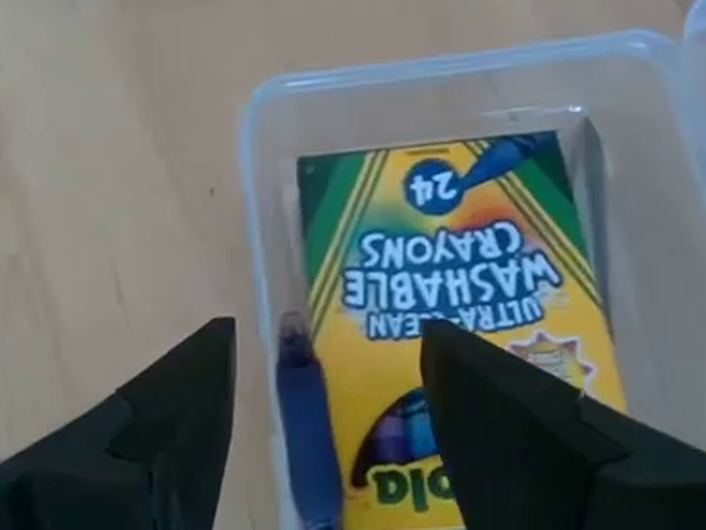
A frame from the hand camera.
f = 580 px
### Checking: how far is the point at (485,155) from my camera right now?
5.9 in

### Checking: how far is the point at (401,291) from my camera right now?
5.5 in

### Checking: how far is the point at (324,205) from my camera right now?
5.8 in

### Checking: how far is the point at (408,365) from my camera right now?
5.4 in

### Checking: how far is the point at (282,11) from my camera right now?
8.0 in

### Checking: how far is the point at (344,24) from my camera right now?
8.0 in

